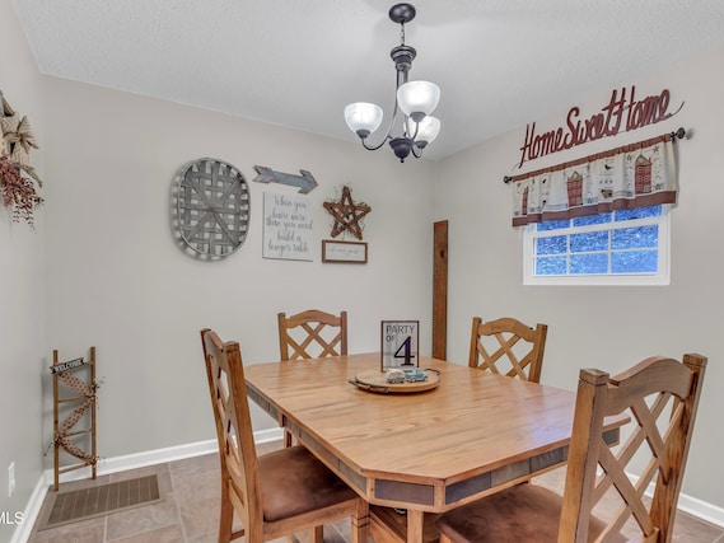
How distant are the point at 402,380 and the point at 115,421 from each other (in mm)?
2047

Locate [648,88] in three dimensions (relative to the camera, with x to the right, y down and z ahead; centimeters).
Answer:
(169, -108, 242)

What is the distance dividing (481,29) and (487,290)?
2013mm

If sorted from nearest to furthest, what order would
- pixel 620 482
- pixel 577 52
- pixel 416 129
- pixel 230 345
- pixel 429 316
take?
pixel 620 482
pixel 230 345
pixel 416 129
pixel 577 52
pixel 429 316

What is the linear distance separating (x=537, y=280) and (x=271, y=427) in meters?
2.30

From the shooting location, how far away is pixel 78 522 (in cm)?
204

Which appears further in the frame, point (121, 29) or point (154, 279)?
point (154, 279)

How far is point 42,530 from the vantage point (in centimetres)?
196

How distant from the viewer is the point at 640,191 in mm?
2403

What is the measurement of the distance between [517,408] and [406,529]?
53 cm

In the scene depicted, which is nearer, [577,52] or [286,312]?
[577,52]

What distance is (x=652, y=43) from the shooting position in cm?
211

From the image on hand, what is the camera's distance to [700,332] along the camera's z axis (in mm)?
2175

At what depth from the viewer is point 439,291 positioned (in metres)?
3.89

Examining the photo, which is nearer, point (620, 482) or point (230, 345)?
point (620, 482)

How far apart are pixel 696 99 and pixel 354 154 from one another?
91.0 inches

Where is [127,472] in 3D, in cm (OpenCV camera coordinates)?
(-146, 125, 258)

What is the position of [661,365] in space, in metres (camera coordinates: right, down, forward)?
(0.65, 0.20, 0.89)

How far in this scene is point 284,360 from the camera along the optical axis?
8.00 feet

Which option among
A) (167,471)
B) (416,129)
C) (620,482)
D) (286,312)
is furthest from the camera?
(286,312)

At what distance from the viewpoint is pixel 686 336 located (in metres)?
2.23

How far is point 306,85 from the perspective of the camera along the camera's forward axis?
2590 mm

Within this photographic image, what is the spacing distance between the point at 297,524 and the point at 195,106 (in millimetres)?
2682
